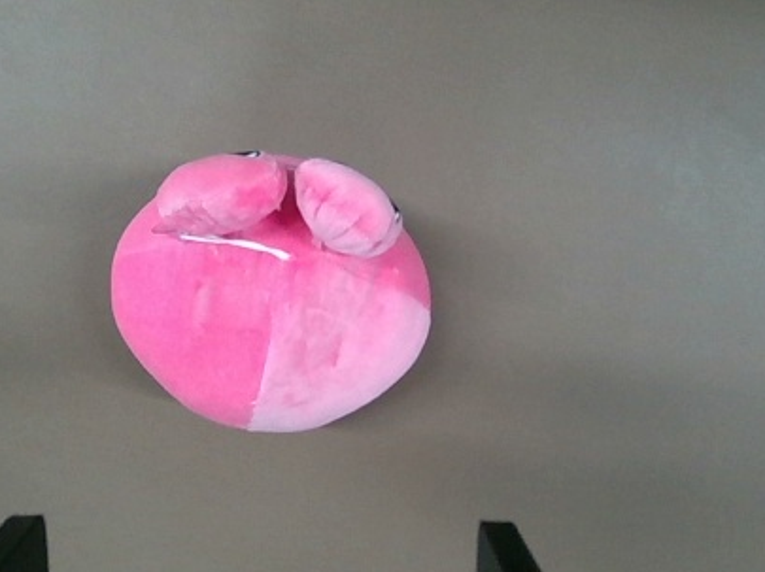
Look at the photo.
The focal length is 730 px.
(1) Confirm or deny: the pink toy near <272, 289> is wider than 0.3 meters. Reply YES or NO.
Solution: NO
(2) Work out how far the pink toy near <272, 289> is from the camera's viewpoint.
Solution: Around 0.362 meters
